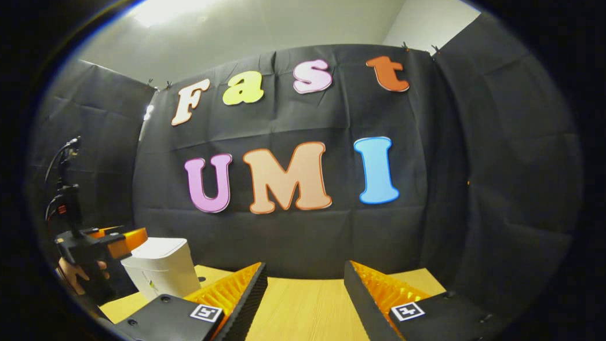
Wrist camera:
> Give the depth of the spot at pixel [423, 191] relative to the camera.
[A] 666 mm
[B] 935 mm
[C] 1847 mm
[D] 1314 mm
A
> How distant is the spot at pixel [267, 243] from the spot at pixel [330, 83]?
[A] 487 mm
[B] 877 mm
B
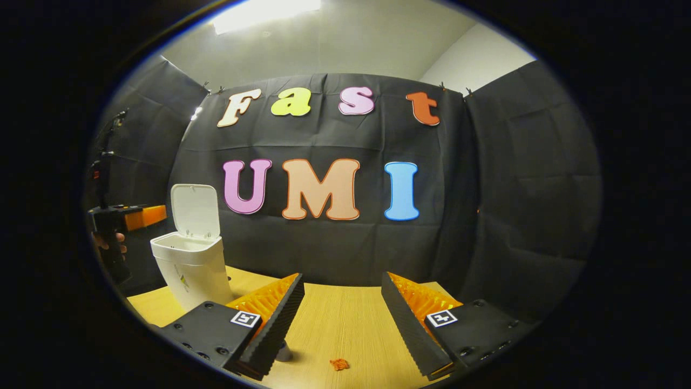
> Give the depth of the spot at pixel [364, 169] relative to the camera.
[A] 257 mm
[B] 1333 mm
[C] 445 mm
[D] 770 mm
D
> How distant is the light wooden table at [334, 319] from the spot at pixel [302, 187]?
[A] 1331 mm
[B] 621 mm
B
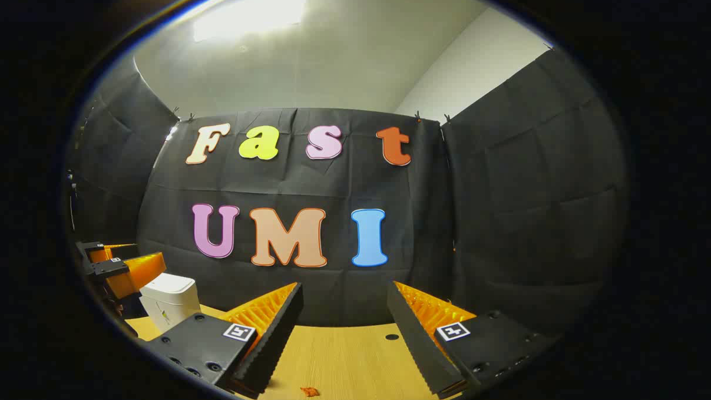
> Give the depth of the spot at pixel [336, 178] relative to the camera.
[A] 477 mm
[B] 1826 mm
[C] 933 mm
C
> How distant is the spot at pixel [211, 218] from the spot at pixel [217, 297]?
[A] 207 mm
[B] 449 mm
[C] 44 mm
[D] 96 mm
B
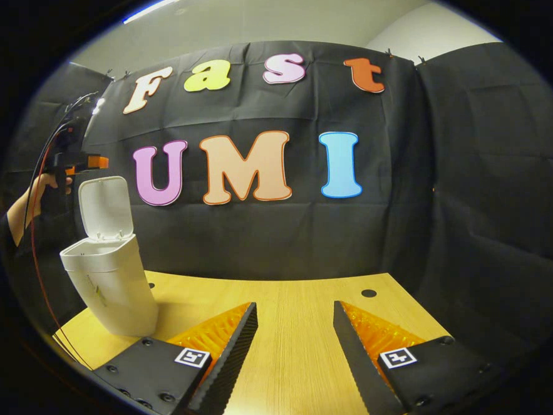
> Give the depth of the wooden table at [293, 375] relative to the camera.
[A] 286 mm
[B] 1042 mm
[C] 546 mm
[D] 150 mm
A
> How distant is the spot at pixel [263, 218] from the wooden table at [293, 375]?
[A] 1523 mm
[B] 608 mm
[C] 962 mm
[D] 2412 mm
B
